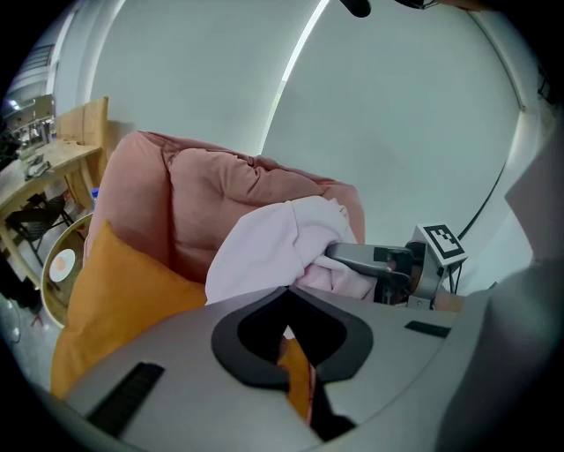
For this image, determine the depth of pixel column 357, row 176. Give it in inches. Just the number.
19.8
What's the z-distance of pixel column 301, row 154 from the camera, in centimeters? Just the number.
47.9
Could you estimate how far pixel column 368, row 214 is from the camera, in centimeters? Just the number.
59.6
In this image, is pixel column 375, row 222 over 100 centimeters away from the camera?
Nope
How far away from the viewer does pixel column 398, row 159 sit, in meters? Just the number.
0.435
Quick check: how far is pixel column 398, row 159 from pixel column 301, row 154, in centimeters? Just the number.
43.2
